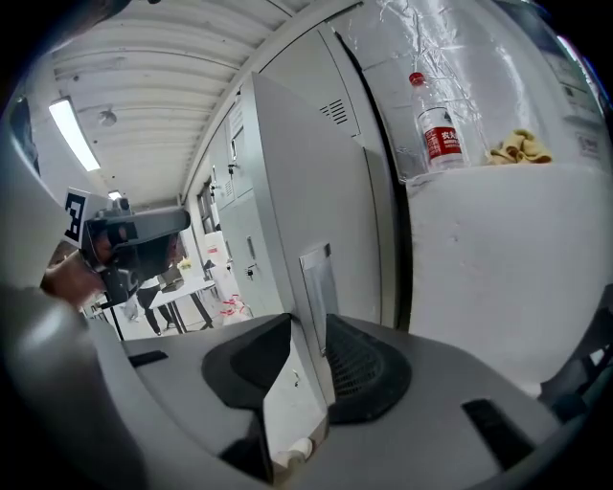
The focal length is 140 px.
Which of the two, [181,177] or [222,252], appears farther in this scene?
[181,177]

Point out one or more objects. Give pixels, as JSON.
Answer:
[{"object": "door", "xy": [306, 211]}]

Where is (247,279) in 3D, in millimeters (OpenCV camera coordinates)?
(-332, 197, 753)

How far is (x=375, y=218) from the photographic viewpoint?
0.277m

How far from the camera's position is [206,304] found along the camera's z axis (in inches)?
103.04

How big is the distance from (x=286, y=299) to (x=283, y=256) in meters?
0.035

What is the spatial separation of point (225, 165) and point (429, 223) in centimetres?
83.1

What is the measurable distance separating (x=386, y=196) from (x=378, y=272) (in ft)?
0.507

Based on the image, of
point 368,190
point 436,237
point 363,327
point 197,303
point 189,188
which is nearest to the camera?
point 363,327

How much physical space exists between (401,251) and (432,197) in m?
0.160

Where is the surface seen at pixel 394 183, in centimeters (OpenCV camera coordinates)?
(19.8, -14.0, 28.8)

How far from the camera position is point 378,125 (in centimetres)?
25.5

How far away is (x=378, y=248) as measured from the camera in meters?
0.281

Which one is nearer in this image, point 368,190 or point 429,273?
point 429,273

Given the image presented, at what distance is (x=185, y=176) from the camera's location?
278.3 centimetres

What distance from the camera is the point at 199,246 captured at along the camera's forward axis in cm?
362.2

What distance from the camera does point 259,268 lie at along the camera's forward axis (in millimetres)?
629

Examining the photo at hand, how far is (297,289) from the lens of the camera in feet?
0.352
